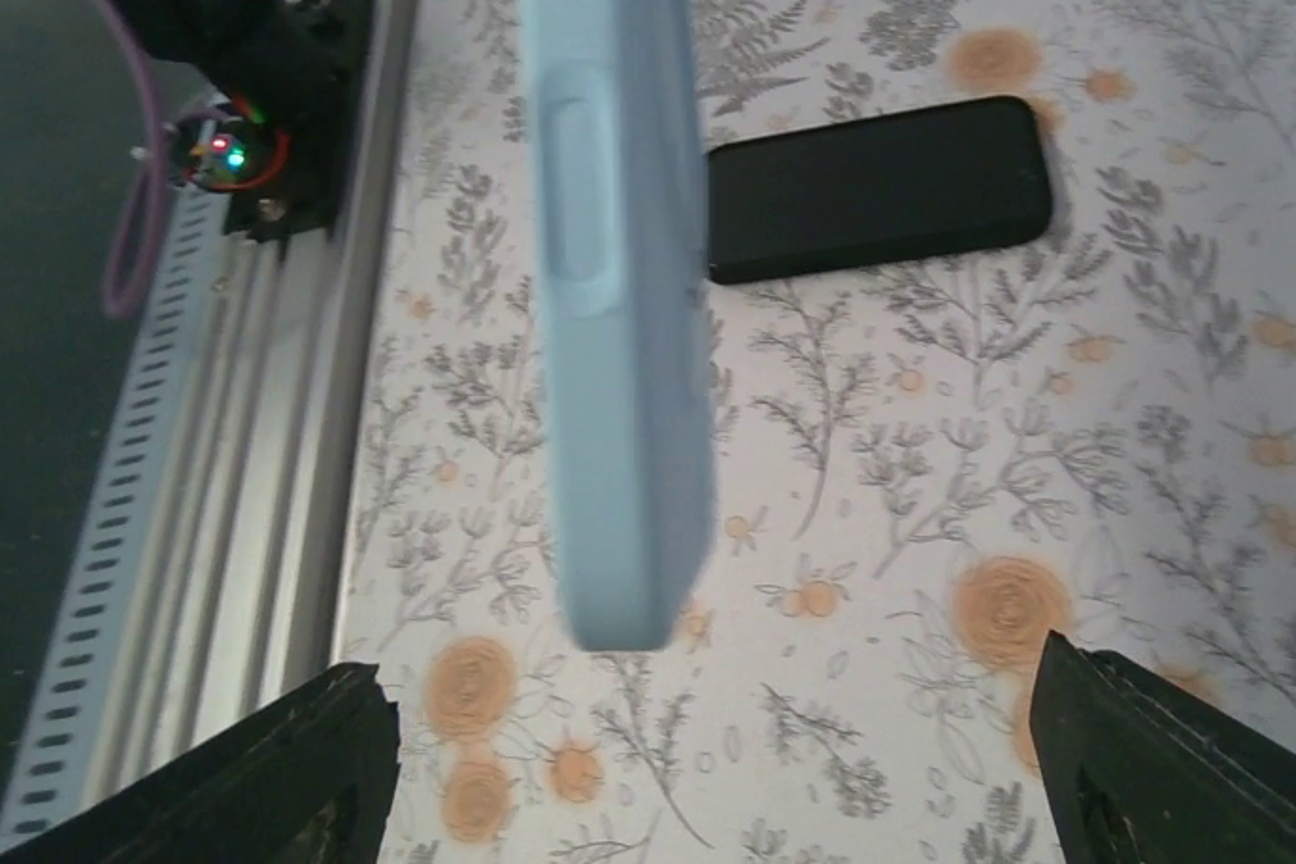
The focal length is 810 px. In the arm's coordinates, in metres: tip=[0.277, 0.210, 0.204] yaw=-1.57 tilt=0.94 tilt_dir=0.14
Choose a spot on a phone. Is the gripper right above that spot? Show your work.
Phone: at (906, 185)
Going straight down, the gripper lands at: (848, 794)
Gap right in the image ≈ 0.043 m
Gap up in the image ≈ 0.237 m
Image right, in the arm's axes = (cos(yaw), sin(yaw)) = (cos(-1.57), sin(-1.57)) = (0.001, -1.000)
Image up, in the arm's axes = (-sin(yaw), cos(yaw)) = (1.000, 0.001)
Move = gap right × image right + gap up × image up = 0.043 × (0.001, -1.000) + 0.237 × (1.000, 0.001) = (0.237, -0.043) m
New position = tip + move = (0.277, 0.210) + (0.237, -0.043) = (0.514, 0.167) m
Length of the move = √(0.237² + (-0.043)²) = 0.241 m
Lined up (within 0.02 m)? 0.241 ≥ 0.02, so no
